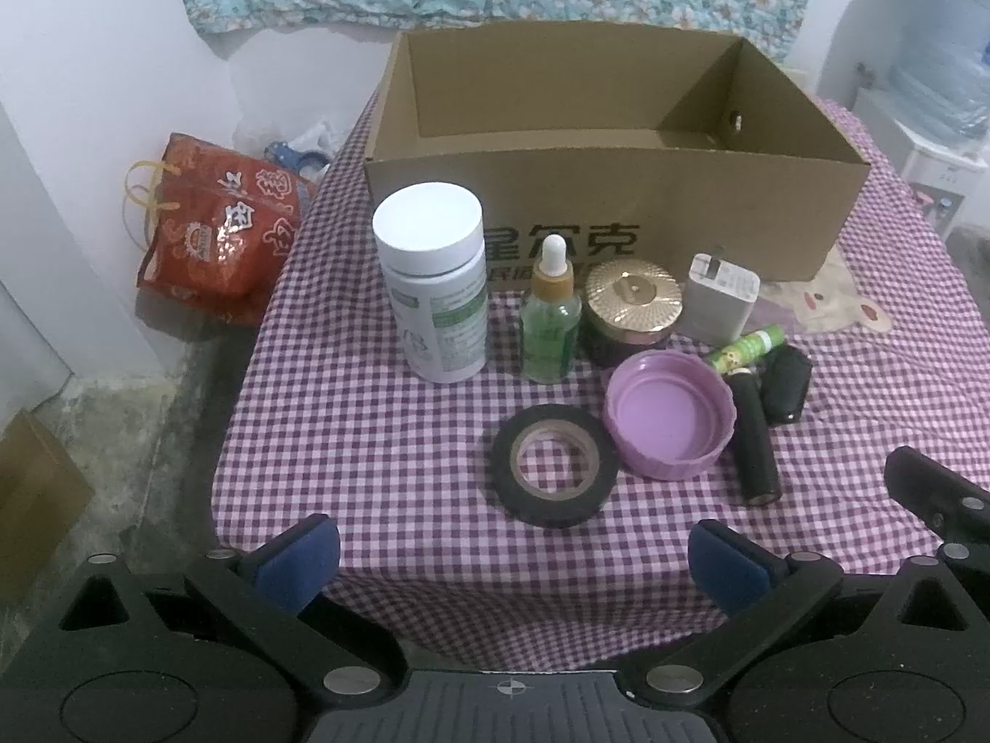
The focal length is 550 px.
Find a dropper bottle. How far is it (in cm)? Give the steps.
Pixel: (549, 322)
Endpoints: (520, 309), (581, 309)
Apparent size = 581 − 520 = 61 px
Real size ≈ 3.1 cm
Distance from the camera = focal length × real size ÷ apparent size = 550 × 3.1 ÷ 61 = 28.0 cm
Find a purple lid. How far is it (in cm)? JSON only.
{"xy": [669, 424], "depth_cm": 29.1}
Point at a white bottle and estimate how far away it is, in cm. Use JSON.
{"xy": [433, 278], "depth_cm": 23.8}
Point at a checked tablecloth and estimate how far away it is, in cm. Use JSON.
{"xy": [366, 439], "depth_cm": 29.1}
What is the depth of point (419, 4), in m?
0.826
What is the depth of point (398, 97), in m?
0.331
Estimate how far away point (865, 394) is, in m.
0.304
